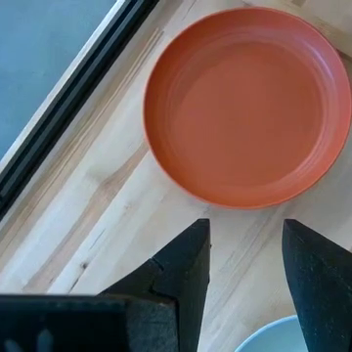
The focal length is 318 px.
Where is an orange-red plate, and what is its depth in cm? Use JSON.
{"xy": [248, 102], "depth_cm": 32.4}
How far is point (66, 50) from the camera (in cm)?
135.3
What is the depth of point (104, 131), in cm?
35.1
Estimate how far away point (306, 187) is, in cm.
28.4
